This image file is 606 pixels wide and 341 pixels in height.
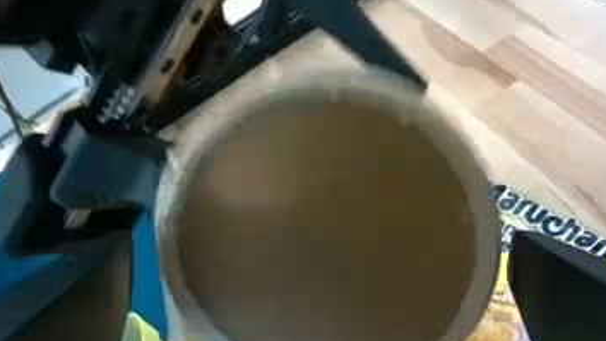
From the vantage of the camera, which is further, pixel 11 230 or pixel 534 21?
pixel 534 21

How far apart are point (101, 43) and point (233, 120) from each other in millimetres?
104

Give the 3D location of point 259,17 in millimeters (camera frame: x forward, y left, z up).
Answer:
(579, 47, 161)

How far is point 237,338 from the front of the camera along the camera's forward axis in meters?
0.103

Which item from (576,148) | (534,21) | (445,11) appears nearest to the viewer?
(576,148)

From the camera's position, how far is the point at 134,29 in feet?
0.584

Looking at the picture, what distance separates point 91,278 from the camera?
0.086 meters

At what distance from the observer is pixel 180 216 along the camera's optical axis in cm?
9.9

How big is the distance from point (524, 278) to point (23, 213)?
0.510ft

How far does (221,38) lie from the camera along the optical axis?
20.8 centimetres

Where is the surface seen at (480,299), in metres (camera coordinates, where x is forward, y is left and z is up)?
(0.099, -0.031, -0.022)

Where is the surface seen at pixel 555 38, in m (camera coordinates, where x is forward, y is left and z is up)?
(0.431, -0.193, 0.101)

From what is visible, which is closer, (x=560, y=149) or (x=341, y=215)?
(x=341, y=215)

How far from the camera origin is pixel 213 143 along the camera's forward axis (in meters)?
0.096

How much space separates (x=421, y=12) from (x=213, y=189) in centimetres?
47.2

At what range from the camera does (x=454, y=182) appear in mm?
95

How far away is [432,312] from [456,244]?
0.013m

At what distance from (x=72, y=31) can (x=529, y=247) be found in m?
0.151

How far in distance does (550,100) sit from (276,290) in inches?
13.89

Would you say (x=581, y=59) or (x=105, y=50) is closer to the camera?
(x=105, y=50)

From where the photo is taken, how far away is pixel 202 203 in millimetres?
98

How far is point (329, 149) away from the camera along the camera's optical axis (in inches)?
3.74

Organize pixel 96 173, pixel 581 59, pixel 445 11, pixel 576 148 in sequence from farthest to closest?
pixel 445 11
pixel 581 59
pixel 576 148
pixel 96 173
